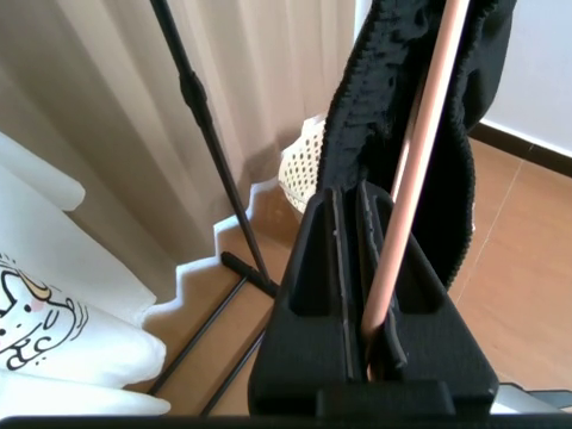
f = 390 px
Distance of the surface at x=305, y=48 from the lens?
a. 78 cm
b. 123 cm
b
The surface at x=20, y=228 and the surface at x=527, y=76: which one is nearer to the camera?
a. the surface at x=20, y=228
b. the surface at x=527, y=76
a
How much distance separates the camera from the surface at x=2, y=374?
a. 68 cm
b. 48 cm
b
Report the depth value at the surface at x=1, y=336.
a. 101 cm
b. 51 cm
b
How far is the surface at x=26, y=35 from me, looking through this camera?
a. 32 cm
b. 16 cm
c. 65 cm
c
